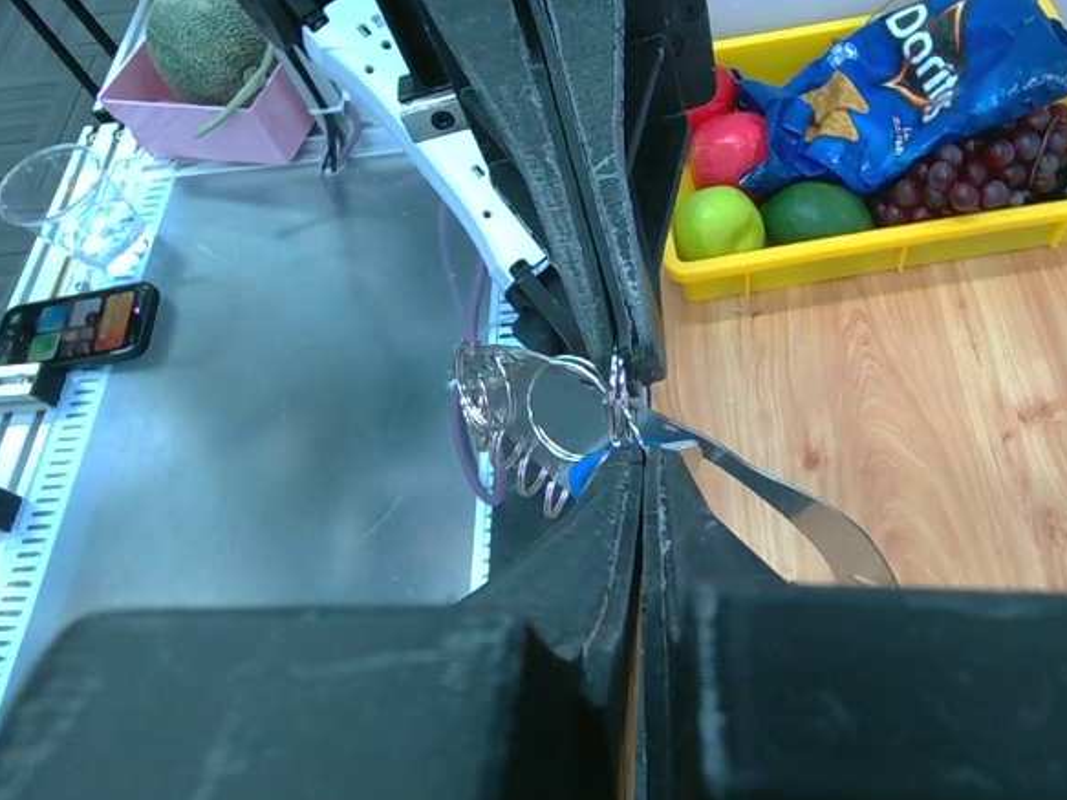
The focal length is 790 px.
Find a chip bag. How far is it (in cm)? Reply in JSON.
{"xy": [956, 63], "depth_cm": 60.6}
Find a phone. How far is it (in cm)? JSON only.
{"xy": [88, 328], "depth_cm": 68.1}
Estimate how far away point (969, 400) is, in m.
0.578
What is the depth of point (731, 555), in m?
0.093
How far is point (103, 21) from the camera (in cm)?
207.0
